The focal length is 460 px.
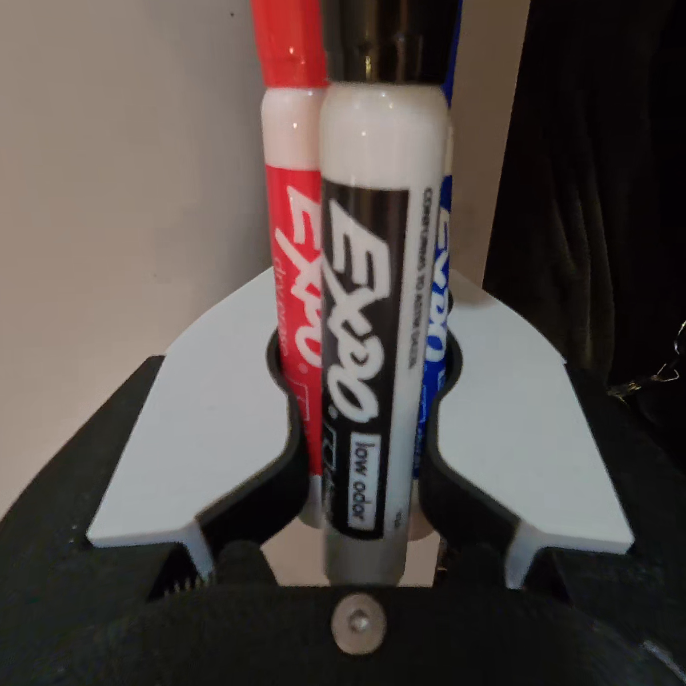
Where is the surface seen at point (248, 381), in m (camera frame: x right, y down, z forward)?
(-0.018, 0.007, 0.090)

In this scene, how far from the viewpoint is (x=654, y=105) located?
201 millimetres

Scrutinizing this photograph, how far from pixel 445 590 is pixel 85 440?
61 millimetres

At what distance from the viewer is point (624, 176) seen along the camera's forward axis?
0.724 ft

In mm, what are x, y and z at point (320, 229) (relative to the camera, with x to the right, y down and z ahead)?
(-4, -20, 78)

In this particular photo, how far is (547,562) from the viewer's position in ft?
0.20

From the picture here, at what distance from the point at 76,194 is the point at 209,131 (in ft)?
0.14

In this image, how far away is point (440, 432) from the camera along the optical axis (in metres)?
0.08

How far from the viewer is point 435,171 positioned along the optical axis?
0.06m

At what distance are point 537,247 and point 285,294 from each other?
0.666ft

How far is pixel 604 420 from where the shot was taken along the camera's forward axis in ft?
0.26

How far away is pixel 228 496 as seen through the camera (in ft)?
0.23

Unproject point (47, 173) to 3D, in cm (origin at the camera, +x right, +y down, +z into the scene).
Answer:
(-8.3, -4.8, 13.2)

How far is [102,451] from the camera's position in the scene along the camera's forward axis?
7.8 cm

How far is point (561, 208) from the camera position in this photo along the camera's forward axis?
238mm
